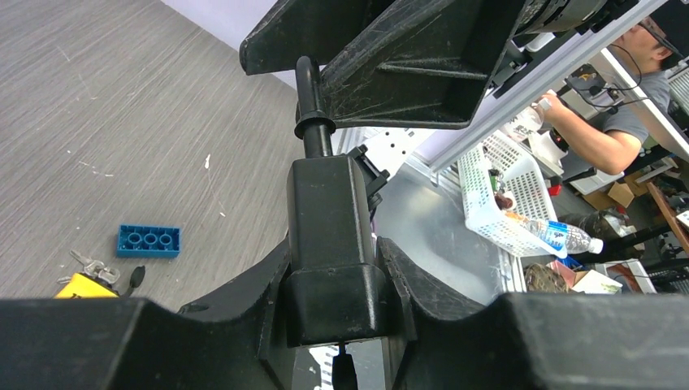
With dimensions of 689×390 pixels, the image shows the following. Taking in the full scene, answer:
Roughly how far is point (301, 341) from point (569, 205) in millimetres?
3995

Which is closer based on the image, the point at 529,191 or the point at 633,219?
the point at 529,191

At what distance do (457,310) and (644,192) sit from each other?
481.0 centimetres

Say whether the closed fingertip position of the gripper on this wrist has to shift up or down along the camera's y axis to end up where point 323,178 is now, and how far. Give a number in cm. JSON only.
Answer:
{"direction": "up", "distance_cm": 2.3}

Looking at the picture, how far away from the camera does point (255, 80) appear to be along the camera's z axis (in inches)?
26.83

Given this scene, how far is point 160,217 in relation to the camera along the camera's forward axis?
17.38 inches

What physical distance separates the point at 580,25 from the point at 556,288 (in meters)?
1.199

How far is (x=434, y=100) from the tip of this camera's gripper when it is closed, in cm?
7.7

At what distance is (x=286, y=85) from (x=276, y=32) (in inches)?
23.68

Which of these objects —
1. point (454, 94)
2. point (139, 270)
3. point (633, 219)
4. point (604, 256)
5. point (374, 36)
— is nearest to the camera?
point (374, 36)

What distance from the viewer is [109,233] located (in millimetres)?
399

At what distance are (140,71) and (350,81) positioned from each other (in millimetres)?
542

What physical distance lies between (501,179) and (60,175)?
0.992m

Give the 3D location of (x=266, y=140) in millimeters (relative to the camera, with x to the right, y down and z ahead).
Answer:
(-137, -97, 614)

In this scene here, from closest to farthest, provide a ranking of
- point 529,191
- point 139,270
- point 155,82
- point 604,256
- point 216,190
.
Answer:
point 139,270 → point 216,190 → point 155,82 → point 529,191 → point 604,256

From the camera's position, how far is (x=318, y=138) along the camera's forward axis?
107mm

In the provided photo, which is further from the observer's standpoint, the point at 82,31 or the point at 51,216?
the point at 82,31

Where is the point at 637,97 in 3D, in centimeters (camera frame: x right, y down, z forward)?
(62.0, -20.7, 73.5)

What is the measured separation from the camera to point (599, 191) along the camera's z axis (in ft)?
12.113

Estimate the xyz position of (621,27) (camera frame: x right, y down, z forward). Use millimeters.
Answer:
(451, -274, 564)

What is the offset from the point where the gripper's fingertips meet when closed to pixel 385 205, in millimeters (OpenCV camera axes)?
(85, 1, 551)

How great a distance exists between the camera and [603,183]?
348.4 cm

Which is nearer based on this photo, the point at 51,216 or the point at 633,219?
the point at 51,216

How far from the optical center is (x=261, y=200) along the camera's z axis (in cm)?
54.2

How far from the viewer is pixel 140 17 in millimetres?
600

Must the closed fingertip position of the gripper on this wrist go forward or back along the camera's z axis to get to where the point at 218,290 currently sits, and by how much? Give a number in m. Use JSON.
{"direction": "back", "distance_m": 0.064}

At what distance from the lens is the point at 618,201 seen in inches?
143.55
